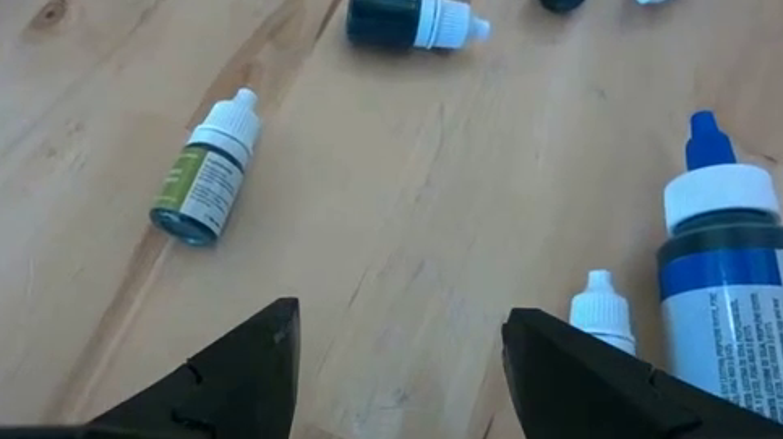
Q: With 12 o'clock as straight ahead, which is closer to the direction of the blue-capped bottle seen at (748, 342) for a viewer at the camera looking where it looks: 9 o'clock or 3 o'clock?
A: 3 o'clock
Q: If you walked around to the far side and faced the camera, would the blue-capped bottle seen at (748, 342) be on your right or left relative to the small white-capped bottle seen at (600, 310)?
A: left
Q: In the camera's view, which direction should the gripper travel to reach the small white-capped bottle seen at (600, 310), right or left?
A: right
